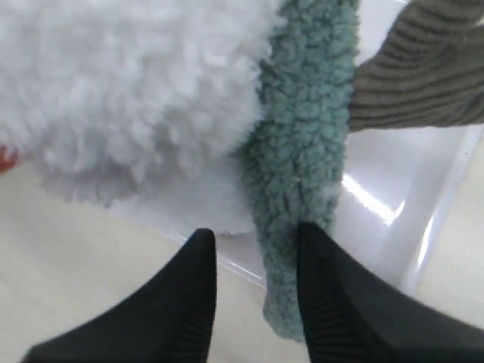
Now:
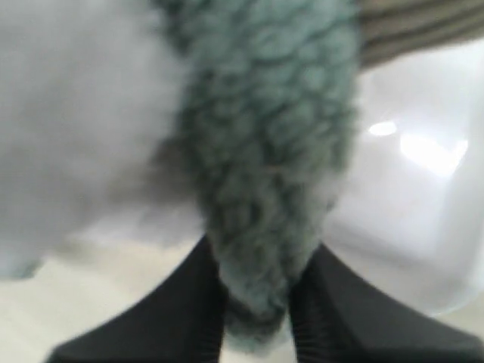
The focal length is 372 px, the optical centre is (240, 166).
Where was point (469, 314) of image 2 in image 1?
hidden
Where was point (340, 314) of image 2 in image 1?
on the gripper
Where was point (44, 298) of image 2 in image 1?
[47, 293]
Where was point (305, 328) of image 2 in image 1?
on the gripper
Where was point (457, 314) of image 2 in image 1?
hidden
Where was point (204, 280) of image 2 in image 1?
on the gripper
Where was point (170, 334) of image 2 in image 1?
on the gripper
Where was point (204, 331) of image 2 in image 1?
on the gripper
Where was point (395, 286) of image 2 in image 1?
hidden
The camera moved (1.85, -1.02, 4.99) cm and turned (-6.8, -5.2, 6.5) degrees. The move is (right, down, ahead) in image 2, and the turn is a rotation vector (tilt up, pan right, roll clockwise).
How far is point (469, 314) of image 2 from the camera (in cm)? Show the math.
Same point in image 1: hidden, so can't triangulate
Estimated depth ≈ 14.9 cm
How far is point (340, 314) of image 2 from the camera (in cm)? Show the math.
Same point in image 1: it moves with the camera, so can't triangulate
Estimated depth ≈ 6.6 cm
